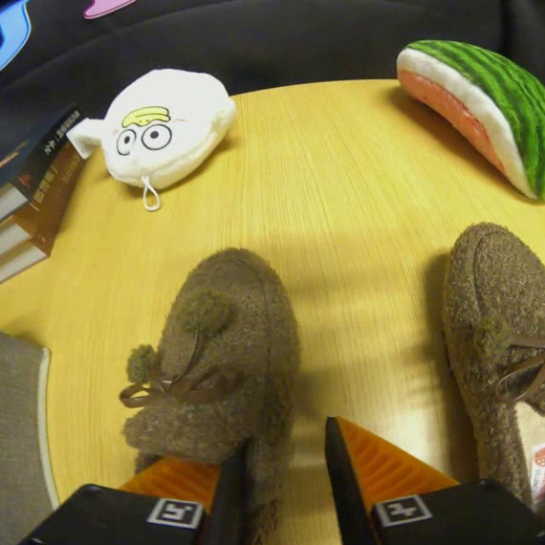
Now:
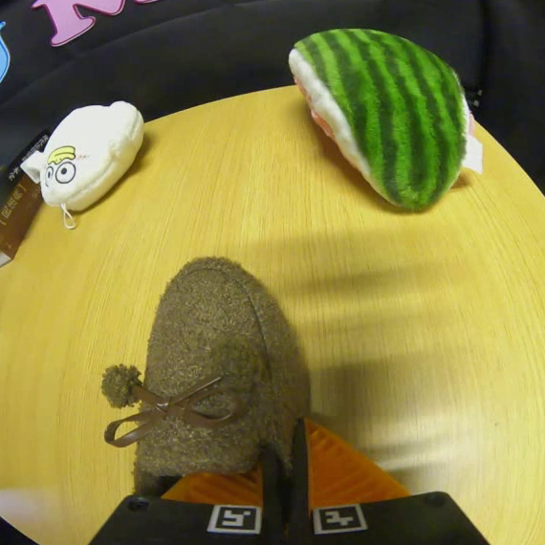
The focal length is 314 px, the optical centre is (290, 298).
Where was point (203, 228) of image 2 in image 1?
[374, 208]
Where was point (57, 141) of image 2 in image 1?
[131, 105]
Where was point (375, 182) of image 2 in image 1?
[525, 178]
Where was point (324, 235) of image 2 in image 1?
[496, 221]
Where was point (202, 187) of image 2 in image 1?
[341, 168]
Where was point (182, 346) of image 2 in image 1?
[527, 310]
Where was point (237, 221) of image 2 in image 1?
[410, 203]
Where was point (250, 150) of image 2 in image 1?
[371, 137]
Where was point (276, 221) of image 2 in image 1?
[449, 205]
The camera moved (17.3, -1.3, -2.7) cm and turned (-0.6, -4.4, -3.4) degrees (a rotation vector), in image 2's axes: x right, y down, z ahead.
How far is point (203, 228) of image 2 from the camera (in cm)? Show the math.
Same point in image 1: (374, 208)
Lens distortion: too large to triangulate
Depth by eye ≈ 26.7 cm
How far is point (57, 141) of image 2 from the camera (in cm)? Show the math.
Same point in image 1: (131, 105)
Lens distortion: too large to triangulate
Depth by eye ≈ 27.6 cm
